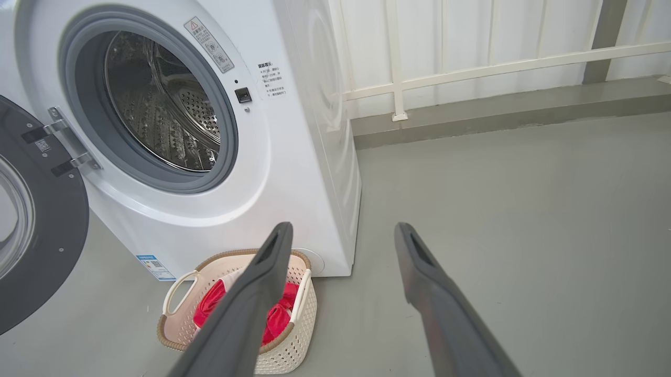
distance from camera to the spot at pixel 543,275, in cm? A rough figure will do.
57cm

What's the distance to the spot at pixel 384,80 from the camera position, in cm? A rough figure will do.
128cm

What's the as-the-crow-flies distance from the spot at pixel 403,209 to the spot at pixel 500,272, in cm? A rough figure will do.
35cm

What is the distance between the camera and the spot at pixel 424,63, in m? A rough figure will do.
1.22m

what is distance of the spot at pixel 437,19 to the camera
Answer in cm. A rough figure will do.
111cm

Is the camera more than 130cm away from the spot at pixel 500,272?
nope

